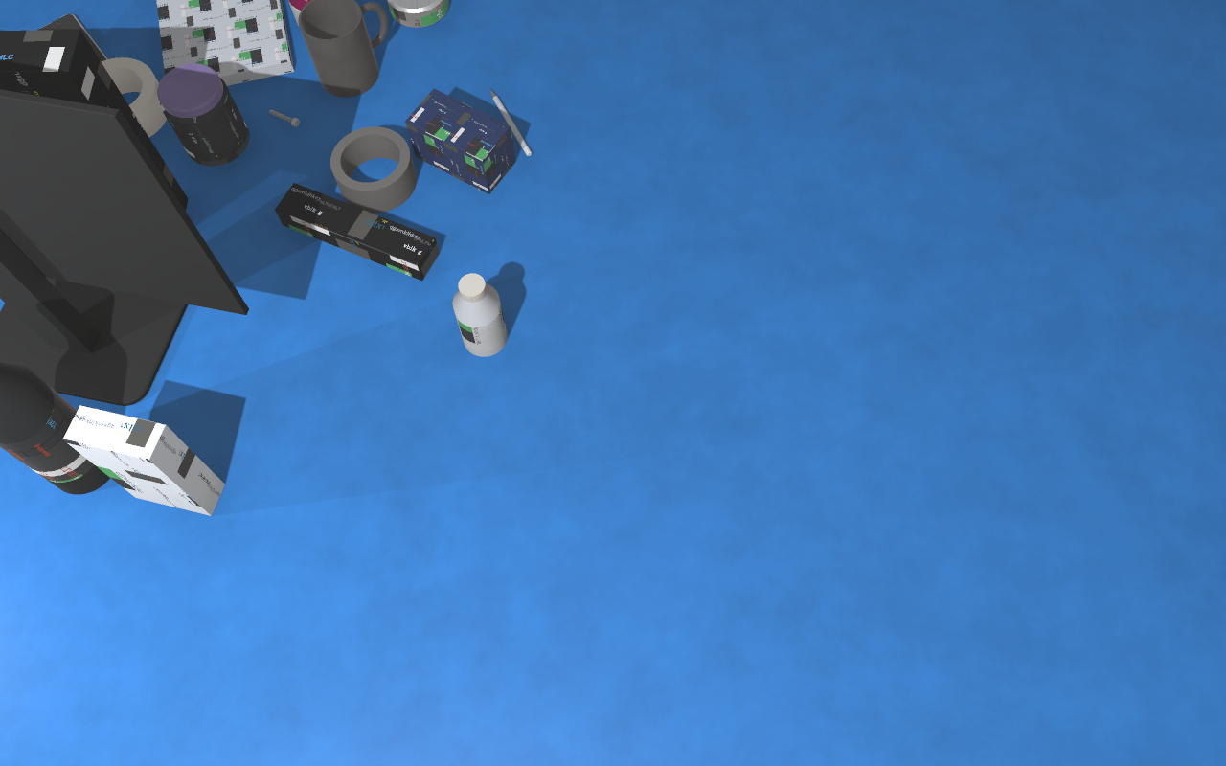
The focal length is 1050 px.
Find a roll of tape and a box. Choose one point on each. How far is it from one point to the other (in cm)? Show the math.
Roll of tape: pixel (366, 150), depth: about 137.3 cm
Box: pixel (357, 231), depth: about 129.8 cm
Offset across the image: about 11.7 cm
Depth offset = 137.3 - 129.8 = 7.5 cm
Straight-line distance = sqrt(offset across the image^2 + depth offset^2) = sqrt(11.7^2 + 7.5^2) = 13.9 cm
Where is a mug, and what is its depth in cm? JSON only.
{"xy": [347, 54], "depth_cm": 137.0}
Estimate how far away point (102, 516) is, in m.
1.178
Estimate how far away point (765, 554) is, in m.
1.148
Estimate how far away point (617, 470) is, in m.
1.194
